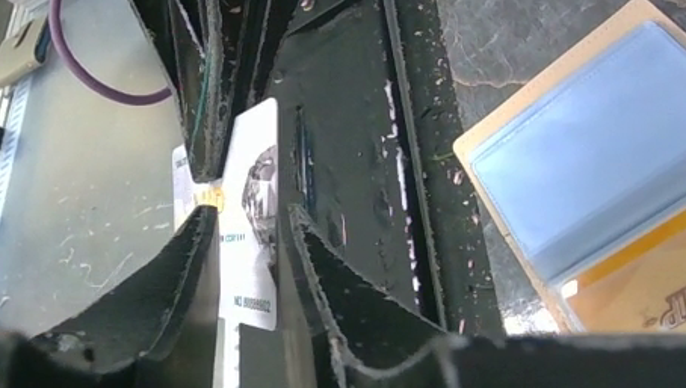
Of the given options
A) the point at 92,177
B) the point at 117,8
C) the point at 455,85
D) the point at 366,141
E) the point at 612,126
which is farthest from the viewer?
the point at 117,8

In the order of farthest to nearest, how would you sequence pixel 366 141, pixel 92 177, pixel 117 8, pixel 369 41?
pixel 117 8
pixel 92 177
pixel 369 41
pixel 366 141

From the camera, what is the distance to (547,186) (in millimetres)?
283

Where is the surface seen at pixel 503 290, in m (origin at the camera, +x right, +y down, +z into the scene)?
(0.066, 0.040, 0.290)

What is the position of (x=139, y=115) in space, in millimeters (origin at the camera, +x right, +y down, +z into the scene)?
(-171, -66, 531)

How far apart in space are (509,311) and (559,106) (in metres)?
0.09

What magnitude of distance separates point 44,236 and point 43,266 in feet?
0.10

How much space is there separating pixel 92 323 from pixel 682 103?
9.65 inches

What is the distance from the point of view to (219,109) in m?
0.17

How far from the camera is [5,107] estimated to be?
2.441ft

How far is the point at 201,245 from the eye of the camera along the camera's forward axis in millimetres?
112

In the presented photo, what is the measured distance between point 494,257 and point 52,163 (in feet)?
1.53

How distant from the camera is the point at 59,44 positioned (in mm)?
375

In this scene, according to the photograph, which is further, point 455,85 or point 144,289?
point 455,85

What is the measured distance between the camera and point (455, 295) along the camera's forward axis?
1.036 ft

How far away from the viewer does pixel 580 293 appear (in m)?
0.26

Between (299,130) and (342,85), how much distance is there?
1.47 inches

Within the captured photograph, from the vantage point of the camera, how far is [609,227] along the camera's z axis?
0.861 feet

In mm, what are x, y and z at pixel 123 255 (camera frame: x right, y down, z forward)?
(-163, 46, 471)

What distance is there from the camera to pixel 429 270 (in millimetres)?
324

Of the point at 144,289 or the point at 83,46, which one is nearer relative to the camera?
the point at 144,289

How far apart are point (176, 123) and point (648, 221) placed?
1.118ft

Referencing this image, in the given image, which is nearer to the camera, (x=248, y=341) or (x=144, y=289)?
(x=144, y=289)
